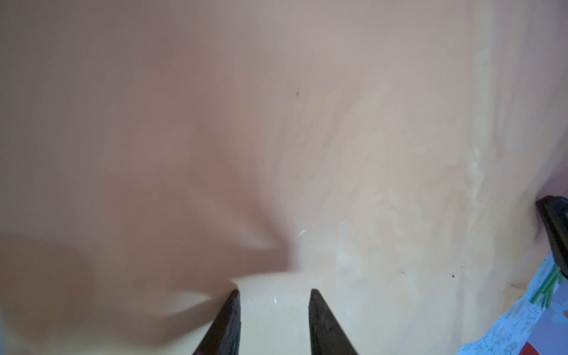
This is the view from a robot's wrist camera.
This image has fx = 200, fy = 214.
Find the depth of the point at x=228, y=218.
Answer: The depth of the point at x=228, y=218 is 0.083 m.
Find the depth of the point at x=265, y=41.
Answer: The depth of the point at x=265, y=41 is 0.070 m.
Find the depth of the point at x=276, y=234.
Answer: The depth of the point at x=276, y=234 is 0.094 m.
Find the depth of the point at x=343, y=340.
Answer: The depth of the point at x=343, y=340 is 0.064 m.
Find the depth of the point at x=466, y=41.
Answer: The depth of the point at x=466, y=41 is 0.110 m.
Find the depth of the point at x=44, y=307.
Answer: The depth of the point at x=44, y=307 is 0.065 m.
